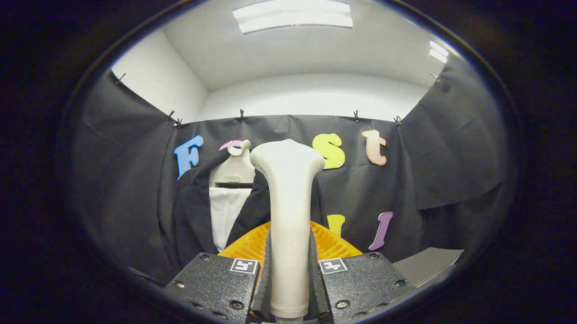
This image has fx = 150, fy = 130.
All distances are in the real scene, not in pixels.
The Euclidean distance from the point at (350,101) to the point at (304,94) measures 0.436 m.
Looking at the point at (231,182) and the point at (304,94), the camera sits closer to the point at (231,182).
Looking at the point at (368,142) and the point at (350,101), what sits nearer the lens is the point at (368,142).
